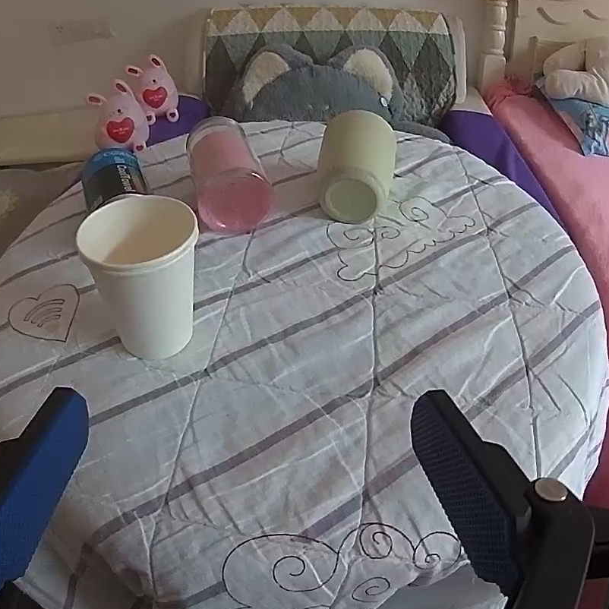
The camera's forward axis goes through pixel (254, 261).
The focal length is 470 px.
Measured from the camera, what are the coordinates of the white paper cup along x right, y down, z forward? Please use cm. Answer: (-5.7, 0.3, 26.3)
